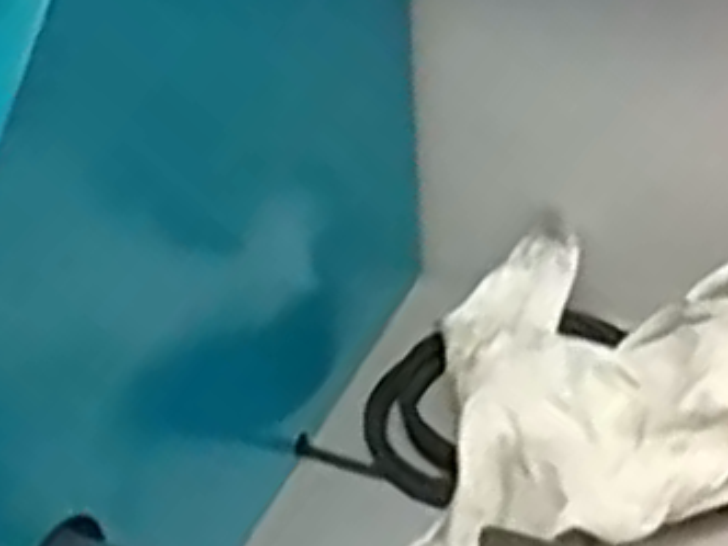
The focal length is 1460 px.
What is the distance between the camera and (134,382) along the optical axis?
0.513 m

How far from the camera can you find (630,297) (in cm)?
55.3

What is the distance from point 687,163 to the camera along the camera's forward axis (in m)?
0.532

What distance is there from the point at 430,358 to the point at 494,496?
0.269 feet

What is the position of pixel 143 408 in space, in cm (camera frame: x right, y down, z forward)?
(-7.5, 4.7, 51.0)

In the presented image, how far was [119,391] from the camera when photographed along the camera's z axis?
0.509 m

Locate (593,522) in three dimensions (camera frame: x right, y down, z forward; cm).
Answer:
(6.9, 7.5, 43.1)

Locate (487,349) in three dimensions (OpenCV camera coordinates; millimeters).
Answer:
(43, 27, 501)

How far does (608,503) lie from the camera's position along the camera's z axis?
0.441m

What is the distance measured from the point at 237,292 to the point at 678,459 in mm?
177

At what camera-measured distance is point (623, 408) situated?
0.470 metres

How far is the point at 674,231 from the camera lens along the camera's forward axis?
0.547m

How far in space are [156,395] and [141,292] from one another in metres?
0.039

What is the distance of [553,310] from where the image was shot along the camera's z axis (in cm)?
52.5

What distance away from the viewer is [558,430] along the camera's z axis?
469mm

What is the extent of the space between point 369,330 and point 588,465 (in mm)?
124
